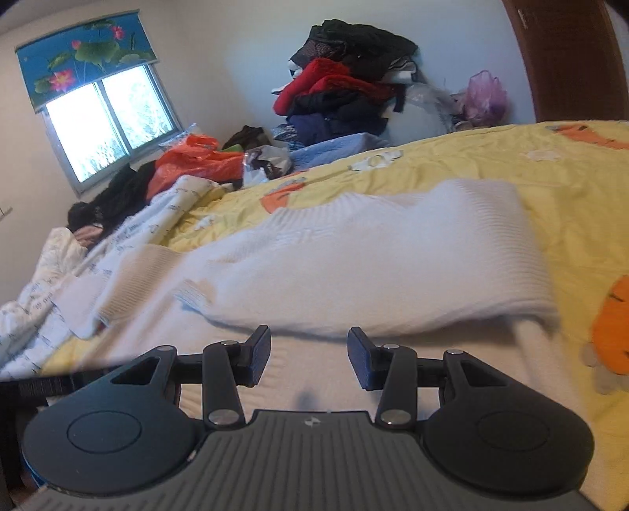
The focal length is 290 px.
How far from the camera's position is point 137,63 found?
1767 millimetres

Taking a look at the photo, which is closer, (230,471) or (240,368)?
(230,471)

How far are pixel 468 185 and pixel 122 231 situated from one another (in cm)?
72.2

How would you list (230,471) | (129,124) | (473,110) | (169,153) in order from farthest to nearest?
(129,124) → (473,110) → (169,153) → (230,471)

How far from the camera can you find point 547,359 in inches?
4.16

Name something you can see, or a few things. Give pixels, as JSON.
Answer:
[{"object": "yellow bedspread", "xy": [570, 189]}]

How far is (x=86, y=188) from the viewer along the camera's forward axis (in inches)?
63.08

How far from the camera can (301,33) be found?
69.58 inches

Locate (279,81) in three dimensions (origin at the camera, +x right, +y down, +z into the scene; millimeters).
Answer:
(-257, -1532, 2122)

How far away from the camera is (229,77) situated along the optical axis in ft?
7.395

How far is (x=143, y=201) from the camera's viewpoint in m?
0.953

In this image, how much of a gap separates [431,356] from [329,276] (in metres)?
0.109

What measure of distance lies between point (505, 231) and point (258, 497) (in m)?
0.216

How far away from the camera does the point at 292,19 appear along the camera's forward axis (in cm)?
170.5

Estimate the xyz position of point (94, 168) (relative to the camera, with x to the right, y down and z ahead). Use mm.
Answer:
(-1611, -708, 1663)

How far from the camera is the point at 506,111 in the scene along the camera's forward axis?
1468 mm

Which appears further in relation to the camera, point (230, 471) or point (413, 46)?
point (413, 46)

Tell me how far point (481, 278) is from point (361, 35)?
1.876m
